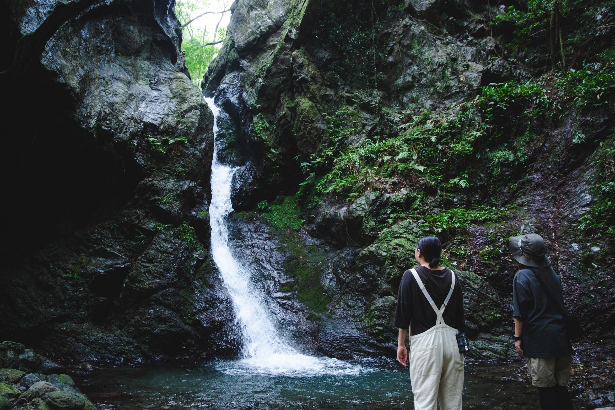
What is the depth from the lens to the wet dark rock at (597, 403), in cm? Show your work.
Opposite edges: (586, 407), (604, 400)
Real size parallel to the image plane ≈ 24.6 cm
Size in the image = √((604 − 586)² + (407 − 400)²) = 19 px
Focal length ≈ 330 px
Depth = focal length × real size ÷ size in the image = 330 × 24.6 ÷ 19 = 427.3 cm
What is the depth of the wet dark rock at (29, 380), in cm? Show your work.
Opposite edges: (20, 385), (36, 375)
Real size parallel to the image plane ≈ 25.1 cm
Size in the image = √((36 − 20)² + (385 − 375)²) = 19 px
Depth = focal length × real size ÷ size in the image = 330 × 25.1 ÷ 19 = 435.9 cm
